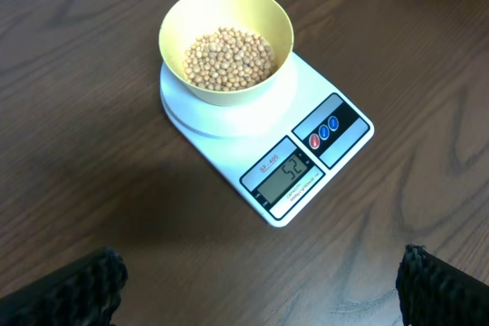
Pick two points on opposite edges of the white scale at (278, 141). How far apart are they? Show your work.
Actual span ≈ 14.9 cm
Opposite edges: (209, 160), (306, 63)
Apparent span = √((306 - 209)² + (160 - 63)²) = 137 px
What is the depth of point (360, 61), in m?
0.355
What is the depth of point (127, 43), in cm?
35.6
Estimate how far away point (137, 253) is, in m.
0.276
